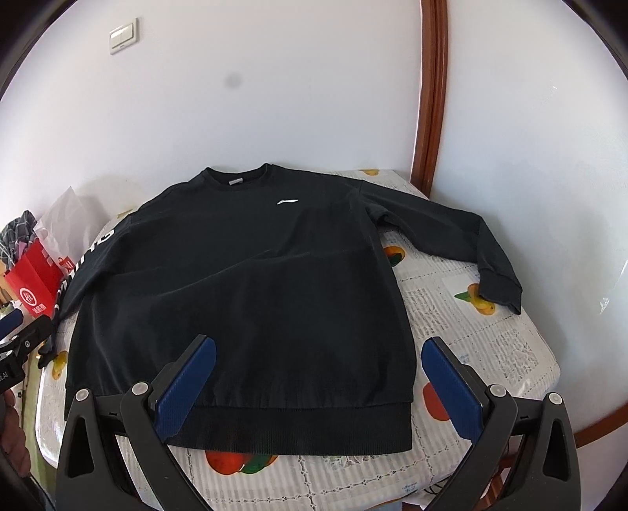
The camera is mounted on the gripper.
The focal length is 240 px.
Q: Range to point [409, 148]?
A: 657 millimetres.
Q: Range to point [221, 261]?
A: 369 millimetres.
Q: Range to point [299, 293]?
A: 311 millimetres.
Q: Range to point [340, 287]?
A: 325 millimetres.
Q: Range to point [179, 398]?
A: 68 millimetres.
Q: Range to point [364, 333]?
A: 279 millimetres.
